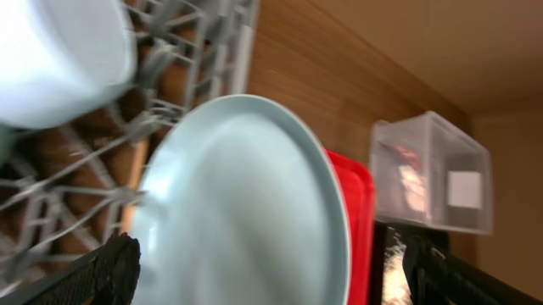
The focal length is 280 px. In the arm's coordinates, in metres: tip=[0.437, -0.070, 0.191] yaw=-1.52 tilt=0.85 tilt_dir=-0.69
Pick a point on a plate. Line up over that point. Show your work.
Plate: at (240, 225)
Going straight down, the gripper lands at: (147, 214)
Offset right in the picture ≈ 0.040 m
Offset up in the picture ≈ -0.003 m
Picture right, in the arm's axes = (cos(yaw), sin(yaw)) = (cos(-1.52), sin(-1.52)) = (0.051, -0.999)
Picture up, in the arm's axes = (-sin(yaw), cos(yaw)) = (0.999, 0.051)
Move = offset right * picture right + offset up * picture up = 0.040 * (0.051, -0.999) + (-0.003) * (0.999, 0.051) = (-0.001, -0.040) m
Goal = tip + move = (0.437, -0.070) + (-0.001, -0.040) = (0.436, -0.110) m
Distance to move = sqrt((-0.001)^2 + (-0.040)^2) = 0.040 m
Lined up to begin with (within 0.02 m)? 0.040 >= 0.02, so no
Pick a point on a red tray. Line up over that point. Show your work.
Red tray: at (353, 174)
Going straight down, the gripper lands at: (147, 214)
Offset right in the picture ≈ 0.328 m
Offset up in the picture ≈ 0.049 m
Picture right, in the arm's axes = (cos(yaw), sin(yaw)) = (cos(-1.52), sin(-1.52)) = (0.051, -0.999)
Picture up, in the arm's axes = (-sin(yaw), cos(yaw)) = (0.999, 0.051)
Move = offset right * picture right + offset up * picture up = 0.328 * (0.051, -0.999) + 0.049 * (0.999, 0.051) = (0.066, -0.325) m
Goal = tip + move = (0.437, -0.070) + (0.066, -0.325) = (0.503, -0.395) m
Distance to move = sqrt(0.066^2 + (-0.325)^2) = 0.332 m
Lined up to begin with (within 0.02 m)? 0.332 >= 0.02, so no
